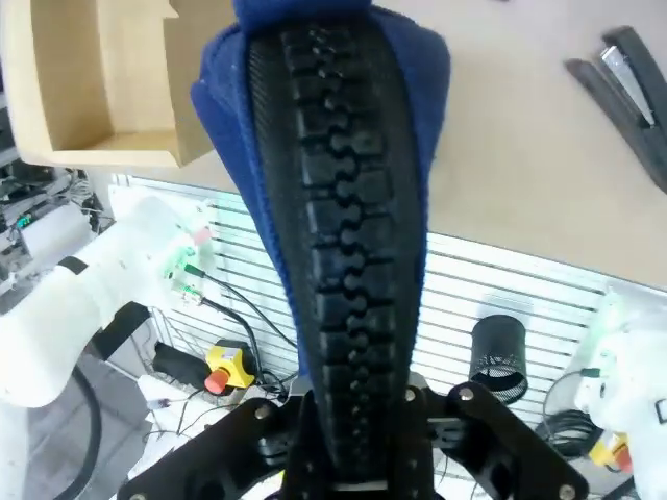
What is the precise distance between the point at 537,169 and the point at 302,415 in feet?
0.781

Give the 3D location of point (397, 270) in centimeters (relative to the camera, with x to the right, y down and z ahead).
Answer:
(1.1, 0.3, 6.6)

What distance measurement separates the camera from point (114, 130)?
353mm

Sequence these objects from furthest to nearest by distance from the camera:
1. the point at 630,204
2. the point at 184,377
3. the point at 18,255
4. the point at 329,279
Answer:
the point at 18,255
the point at 184,377
the point at 630,204
the point at 329,279

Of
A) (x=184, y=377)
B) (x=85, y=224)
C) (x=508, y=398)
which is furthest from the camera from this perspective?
(x=85, y=224)

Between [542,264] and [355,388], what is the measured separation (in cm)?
43.5

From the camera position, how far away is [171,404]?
740 millimetres

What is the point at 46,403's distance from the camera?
1.028ft

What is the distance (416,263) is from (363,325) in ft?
0.050

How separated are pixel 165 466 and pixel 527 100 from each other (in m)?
0.278

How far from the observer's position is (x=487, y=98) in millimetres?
229

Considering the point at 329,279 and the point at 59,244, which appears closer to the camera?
the point at 329,279

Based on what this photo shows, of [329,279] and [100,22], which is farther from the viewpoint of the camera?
[100,22]

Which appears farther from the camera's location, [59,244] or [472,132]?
[59,244]

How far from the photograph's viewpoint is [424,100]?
6.5cm

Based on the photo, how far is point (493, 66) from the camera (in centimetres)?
21.6

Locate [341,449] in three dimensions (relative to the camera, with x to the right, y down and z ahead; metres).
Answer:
(0.002, 0.047, 0.082)

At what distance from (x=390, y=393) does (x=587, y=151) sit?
24.6 centimetres

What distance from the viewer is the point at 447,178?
27.1 centimetres

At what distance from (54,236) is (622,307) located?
7.456 ft

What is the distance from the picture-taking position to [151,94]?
1.033 feet

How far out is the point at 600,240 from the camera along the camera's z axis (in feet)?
0.815

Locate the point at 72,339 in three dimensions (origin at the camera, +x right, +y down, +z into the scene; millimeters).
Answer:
(-330, 105, 384)
